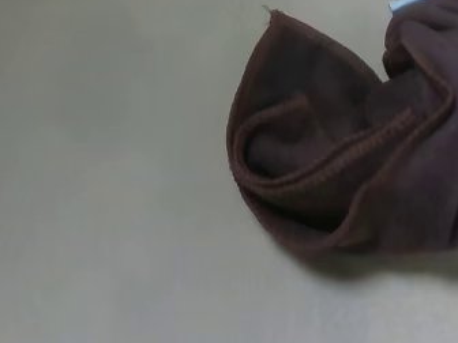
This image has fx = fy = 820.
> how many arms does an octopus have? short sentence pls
An octopus has eight arms.
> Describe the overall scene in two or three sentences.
A dark brown piece of fabric lies bunched up on a plain, pale grey-green surface. It takes up the right side of the view, with stitched edges curling into folds and one corner pointing up. A small light blue bit shows at the top right edge.
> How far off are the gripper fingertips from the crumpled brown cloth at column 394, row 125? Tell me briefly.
Around 21.1 cm, I'd say.
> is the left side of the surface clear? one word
Yes
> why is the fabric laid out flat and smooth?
It isn't, it's bunched and folded.
